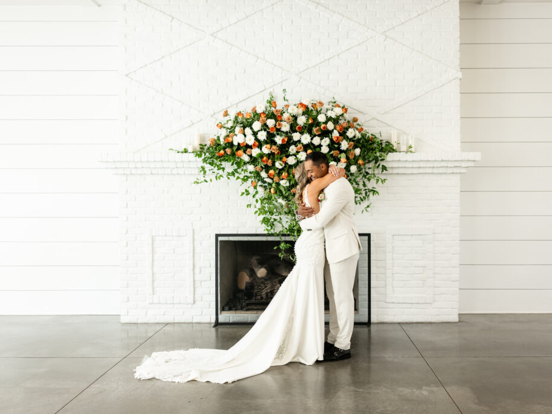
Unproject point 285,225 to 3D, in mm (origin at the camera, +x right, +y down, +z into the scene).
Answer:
(105, 195, 5104)

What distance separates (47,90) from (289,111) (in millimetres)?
2990

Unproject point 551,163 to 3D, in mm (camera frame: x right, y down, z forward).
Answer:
(3206, -501, 5492)

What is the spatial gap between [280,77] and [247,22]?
70 cm

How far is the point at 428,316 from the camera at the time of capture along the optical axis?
5.16m

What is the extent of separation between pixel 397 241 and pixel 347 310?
4.84 feet

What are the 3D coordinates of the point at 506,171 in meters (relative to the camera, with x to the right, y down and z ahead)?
(2.69, -0.41, 5.51)

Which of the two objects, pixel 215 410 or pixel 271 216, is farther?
pixel 271 216

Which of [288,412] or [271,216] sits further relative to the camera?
[271,216]

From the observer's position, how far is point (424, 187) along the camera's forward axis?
5.15m

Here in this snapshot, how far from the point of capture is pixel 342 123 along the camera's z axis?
4.85 m

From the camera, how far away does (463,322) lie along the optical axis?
5.15 m

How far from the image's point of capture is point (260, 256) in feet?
17.5

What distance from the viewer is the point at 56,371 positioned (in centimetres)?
376

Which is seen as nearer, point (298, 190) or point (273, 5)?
point (298, 190)

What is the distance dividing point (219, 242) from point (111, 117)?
202 centimetres

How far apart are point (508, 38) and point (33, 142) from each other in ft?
18.6

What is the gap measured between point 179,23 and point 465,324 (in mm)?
4466

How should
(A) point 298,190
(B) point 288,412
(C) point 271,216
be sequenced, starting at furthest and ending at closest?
(C) point 271,216, (A) point 298,190, (B) point 288,412

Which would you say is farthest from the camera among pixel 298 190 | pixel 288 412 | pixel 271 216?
pixel 271 216

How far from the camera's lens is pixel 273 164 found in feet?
15.7

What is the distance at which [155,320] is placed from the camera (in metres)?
5.25

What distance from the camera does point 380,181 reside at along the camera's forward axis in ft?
16.9
